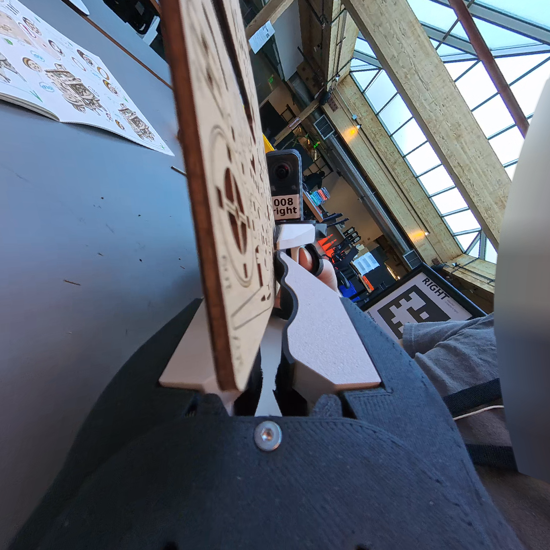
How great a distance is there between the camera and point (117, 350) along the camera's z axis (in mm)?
114

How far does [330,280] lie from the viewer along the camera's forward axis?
311 mm

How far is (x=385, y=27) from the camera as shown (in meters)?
3.299

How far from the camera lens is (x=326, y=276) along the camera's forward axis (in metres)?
0.301

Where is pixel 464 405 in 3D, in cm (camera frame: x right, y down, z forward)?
(18.6, 12.8, 22.7)

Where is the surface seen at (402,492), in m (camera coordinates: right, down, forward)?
(0.023, 0.040, 0.042)

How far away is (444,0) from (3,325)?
6.473 metres

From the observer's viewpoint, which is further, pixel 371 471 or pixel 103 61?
pixel 103 61

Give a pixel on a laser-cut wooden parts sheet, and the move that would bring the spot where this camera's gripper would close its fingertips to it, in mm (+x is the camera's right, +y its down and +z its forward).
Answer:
(229,193), offset (-10, -4, -101)

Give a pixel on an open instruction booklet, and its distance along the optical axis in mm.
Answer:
[74,80], 205 mm

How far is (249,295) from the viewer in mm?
62

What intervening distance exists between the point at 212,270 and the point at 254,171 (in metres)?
0.063

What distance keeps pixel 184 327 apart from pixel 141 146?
259 millimetres

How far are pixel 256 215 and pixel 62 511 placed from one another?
0.085m

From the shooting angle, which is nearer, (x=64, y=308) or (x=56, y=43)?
(x=64, y=308)

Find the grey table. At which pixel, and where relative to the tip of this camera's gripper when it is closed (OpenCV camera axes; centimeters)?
[89,238], offset (-10.9, -0.7, -1.6)

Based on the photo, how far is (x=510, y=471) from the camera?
0.586ft

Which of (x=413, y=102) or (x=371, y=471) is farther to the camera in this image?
(x=413, y=102)

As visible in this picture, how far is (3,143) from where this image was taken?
0.413 ft

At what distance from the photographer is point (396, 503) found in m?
0.041
